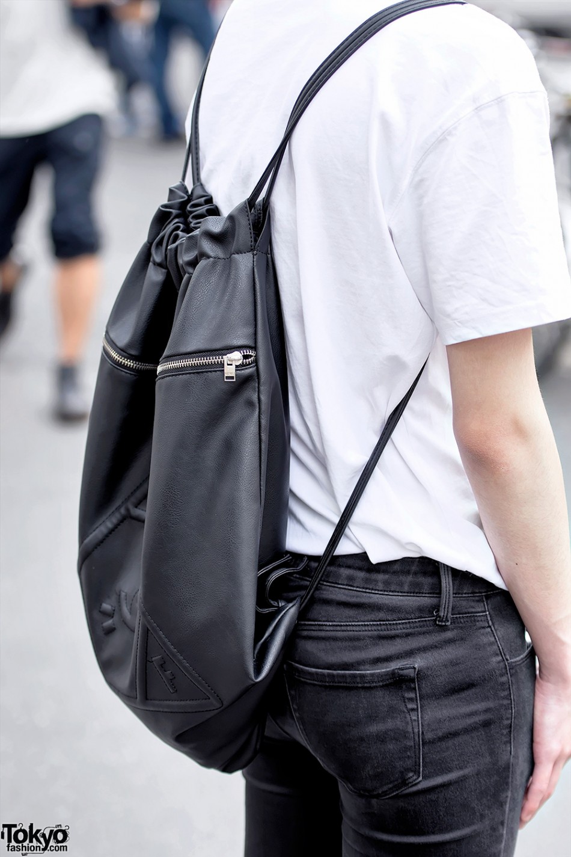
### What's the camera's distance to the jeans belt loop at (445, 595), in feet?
4.3 feet.

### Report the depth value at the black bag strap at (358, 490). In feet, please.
4.3 feet.

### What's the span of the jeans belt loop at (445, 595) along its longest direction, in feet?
0.2 feet.

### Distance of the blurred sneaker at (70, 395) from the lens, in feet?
12.9 feet.

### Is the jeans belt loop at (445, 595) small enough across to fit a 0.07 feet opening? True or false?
True.

